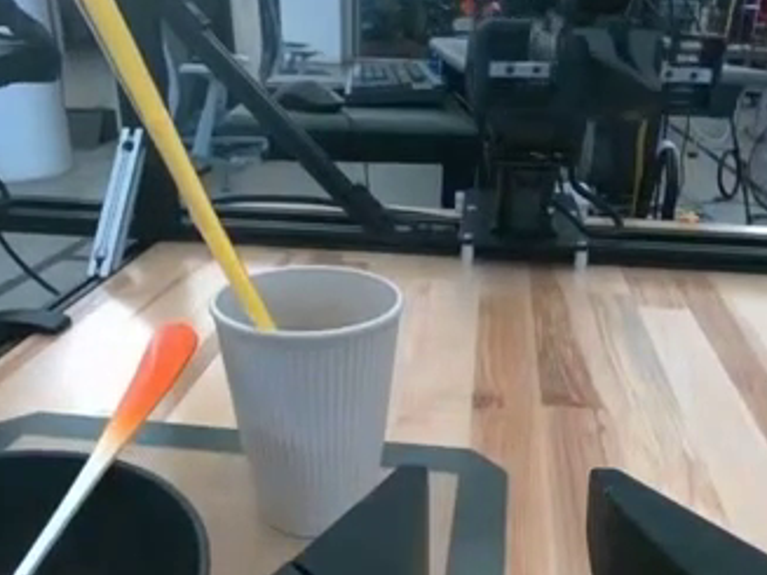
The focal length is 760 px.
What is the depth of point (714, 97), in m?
0.57
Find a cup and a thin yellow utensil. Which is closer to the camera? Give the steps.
Cup: at (308, 367), depth ≈ 29.7 cm
Thin yellow utensil: at (125, 57), depth ≈ 21.1 cm
Compare the depths: 21.1 < 29.7
Closer: thin yellow utensil
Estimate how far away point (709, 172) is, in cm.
464.5
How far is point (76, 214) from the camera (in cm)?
75.7
